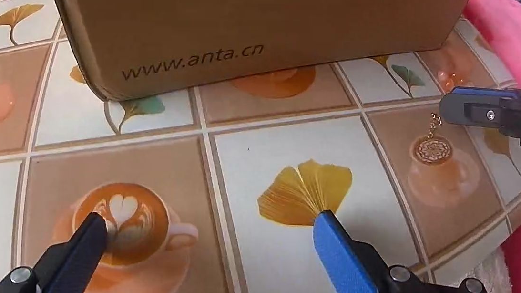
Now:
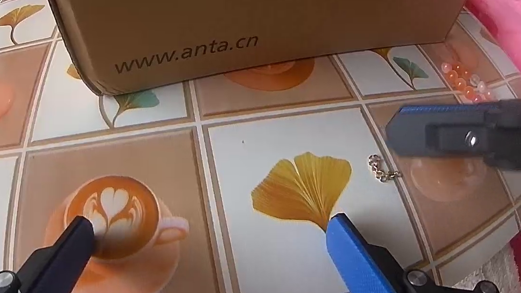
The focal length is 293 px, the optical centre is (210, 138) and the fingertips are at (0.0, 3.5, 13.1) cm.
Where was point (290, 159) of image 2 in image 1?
[294, 166]
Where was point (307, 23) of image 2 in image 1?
[313, 33]
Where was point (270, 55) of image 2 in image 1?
[273, 62]
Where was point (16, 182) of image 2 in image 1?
[21, 187]
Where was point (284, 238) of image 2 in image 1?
[290, 244]
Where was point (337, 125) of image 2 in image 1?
[339, 133]
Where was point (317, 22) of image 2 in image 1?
[322, 32]
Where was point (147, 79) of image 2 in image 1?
[152, 86]
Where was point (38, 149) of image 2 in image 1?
[43, 154]
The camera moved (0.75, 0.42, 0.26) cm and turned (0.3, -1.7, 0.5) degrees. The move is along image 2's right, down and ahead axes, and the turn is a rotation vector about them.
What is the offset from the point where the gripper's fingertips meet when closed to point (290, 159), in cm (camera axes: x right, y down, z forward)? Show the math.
In image 1: (294, 166)
Lens distortion: too large to triangulate
Estimated depth ≈ 13.6 cm
Right of the camera = (x − centre x) × depth / focal length = (290 − 210) × 13.6 / 293 = 3.7 cm
Down from the camera = (y − centre y) × depth / focal length = (159 − 138) × 13.6 / 293 = 1.0 cm
Offset = (right, down, depth) − fingertips = (3.7, 1.0, 13.6) − (0.0, 3.5, 13.1) = (3.7, -2.5, 0.5) cm
If I closed now, would that point be between the fingertips? no
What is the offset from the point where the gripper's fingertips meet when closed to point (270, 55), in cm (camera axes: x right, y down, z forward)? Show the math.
In image 1: (273, 62)
Lens distortion: too large to triangulate
Estimated depth ≈ 16.3 cm
Right of the camera ≈ 3.4 cm
Down from the camera ≈ -4.9 cm
Offset = (right, down, depth) − fingertips = (3.4, -4.9, 16.3) − (0.0, 3.5, 13.1) = (3.4, -8.4, 3.2) cm
If I closed now, would that point be between the fingertips? no
